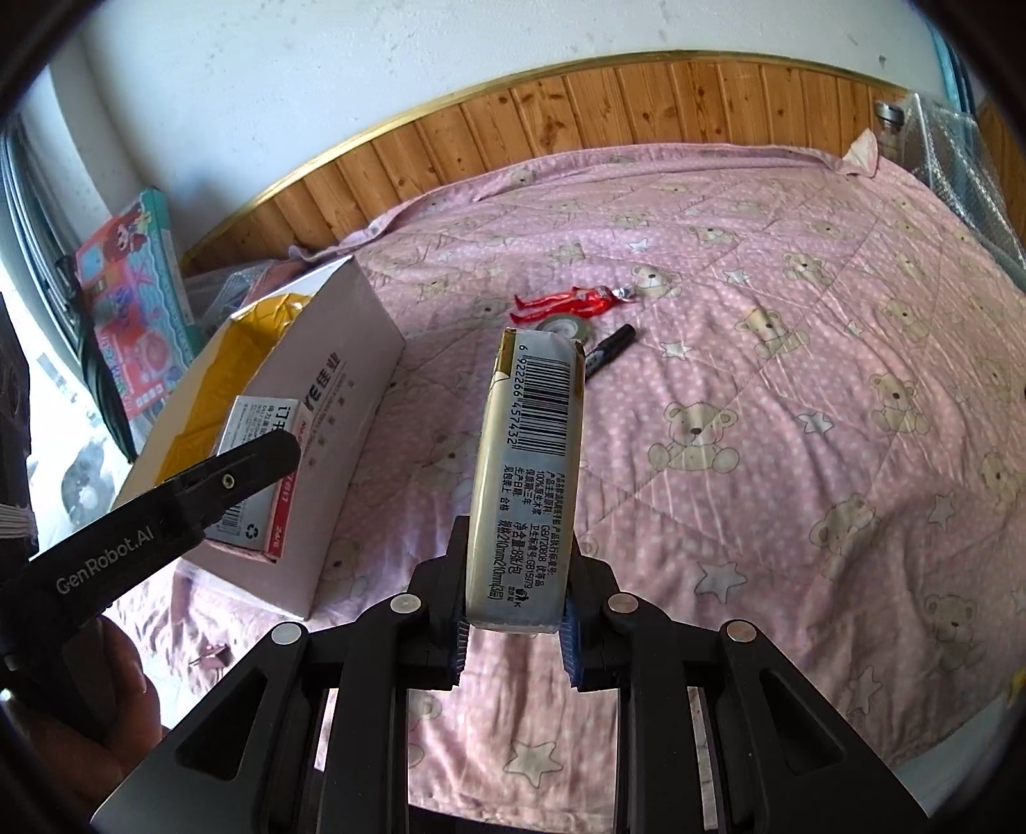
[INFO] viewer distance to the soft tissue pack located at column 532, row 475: 9 centimeters
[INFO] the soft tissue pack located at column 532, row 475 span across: 2 centimeters
